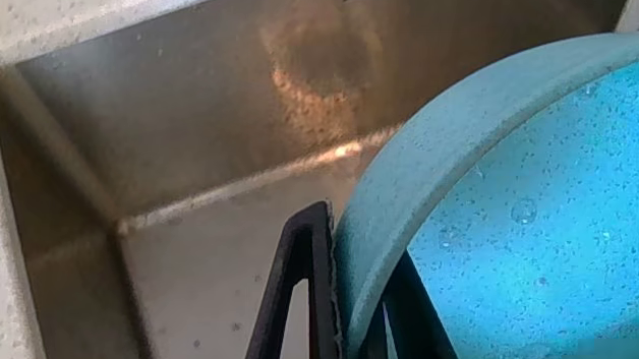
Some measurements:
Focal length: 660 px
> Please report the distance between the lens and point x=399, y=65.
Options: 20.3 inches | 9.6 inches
20.3 inches
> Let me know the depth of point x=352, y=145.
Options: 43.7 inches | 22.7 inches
22.7 inches
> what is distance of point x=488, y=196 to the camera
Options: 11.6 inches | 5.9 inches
5.9 inches
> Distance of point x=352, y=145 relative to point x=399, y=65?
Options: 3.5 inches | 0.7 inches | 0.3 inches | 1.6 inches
3.5 inches
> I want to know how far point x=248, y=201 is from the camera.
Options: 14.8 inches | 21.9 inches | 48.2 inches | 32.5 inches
21.9 inches
